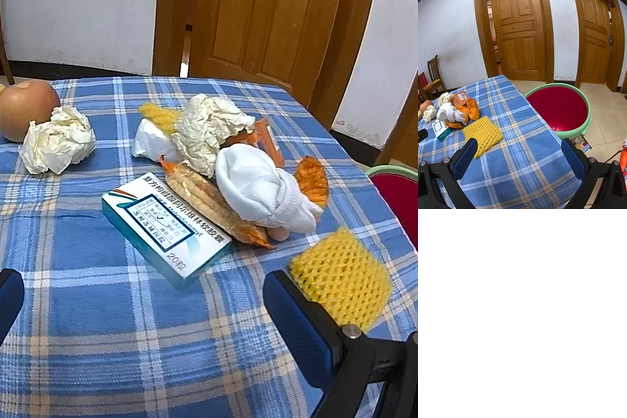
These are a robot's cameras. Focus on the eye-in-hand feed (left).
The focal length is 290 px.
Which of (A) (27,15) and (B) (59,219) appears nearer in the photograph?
(B) (59,219)

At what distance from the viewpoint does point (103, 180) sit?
23.5 centimetres

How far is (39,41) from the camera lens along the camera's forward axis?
1256 mm

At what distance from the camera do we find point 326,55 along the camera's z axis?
1262mm

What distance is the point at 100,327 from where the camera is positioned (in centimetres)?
15.5

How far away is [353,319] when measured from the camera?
0.178 meters

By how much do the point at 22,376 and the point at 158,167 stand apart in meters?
0.208

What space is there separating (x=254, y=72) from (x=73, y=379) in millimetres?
1694

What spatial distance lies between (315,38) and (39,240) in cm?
157.1

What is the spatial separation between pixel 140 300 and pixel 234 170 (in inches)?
4.00

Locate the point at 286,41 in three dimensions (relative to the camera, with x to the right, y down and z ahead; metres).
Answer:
(0.469, -0.886, 1.325)

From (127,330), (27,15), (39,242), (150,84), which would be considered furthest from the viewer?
(27,15)

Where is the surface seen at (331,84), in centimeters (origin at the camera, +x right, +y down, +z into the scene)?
(62.7, -57.6, 121.1)

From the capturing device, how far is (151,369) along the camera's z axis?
0.482 ft

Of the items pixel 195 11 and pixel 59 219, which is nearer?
pixel 59 219

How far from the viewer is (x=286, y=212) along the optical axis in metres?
0.181

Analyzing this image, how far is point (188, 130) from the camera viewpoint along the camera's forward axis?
19.6 cm

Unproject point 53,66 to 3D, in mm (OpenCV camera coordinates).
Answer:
(-909, -869, 1381)

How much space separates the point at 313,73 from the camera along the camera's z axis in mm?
1378

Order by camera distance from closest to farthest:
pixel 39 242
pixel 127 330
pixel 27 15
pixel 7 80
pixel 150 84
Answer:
pixel 127 330 < pixel 39 242 < pixel 150 84 < pixel 27 15 < pixel 7 80

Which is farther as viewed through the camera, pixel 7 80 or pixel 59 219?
pixel 7 80

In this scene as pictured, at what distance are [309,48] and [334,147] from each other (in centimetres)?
125.9

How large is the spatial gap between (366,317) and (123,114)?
0.326 m
